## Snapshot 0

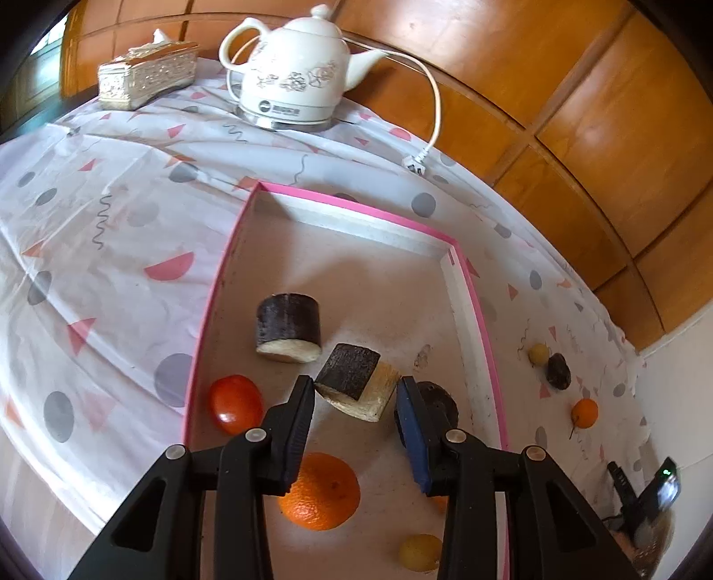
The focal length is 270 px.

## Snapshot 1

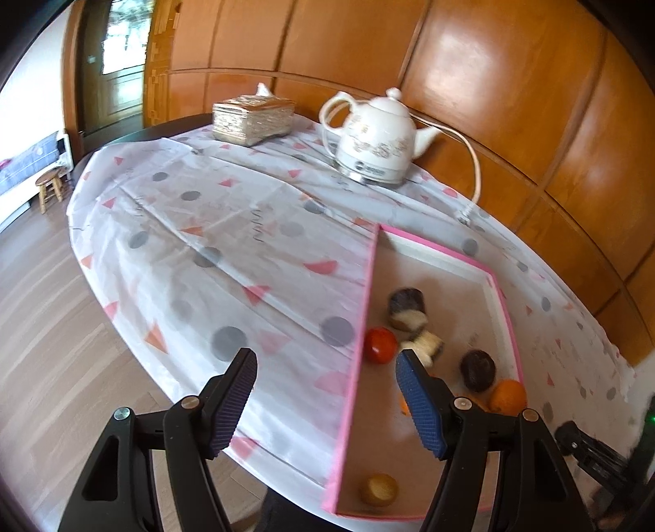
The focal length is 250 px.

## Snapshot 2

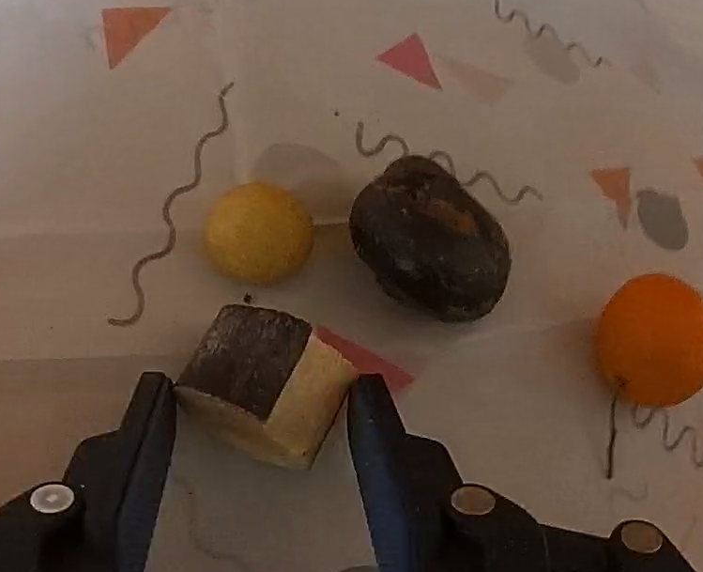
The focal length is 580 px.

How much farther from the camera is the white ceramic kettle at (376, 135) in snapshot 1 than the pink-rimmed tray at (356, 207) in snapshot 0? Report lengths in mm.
162 millimetres.
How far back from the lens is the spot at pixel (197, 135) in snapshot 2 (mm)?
Approximately 158 millimetres.
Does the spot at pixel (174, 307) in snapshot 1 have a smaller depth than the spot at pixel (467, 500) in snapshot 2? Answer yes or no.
No.
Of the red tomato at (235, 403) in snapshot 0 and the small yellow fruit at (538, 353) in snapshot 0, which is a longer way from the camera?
The small yellow fruit.
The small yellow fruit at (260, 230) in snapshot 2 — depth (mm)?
Approximately 132 millimetres.
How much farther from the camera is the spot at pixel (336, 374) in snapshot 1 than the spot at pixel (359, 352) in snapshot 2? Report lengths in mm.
44 millimetres.
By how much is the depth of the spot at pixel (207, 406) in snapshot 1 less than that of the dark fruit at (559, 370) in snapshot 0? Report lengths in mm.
178 millimetres.
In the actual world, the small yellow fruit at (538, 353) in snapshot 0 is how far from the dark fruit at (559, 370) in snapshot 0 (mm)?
Approximately 39 millimetres.
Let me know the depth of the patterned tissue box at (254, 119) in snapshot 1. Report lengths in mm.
Approximately 421 millimetres.
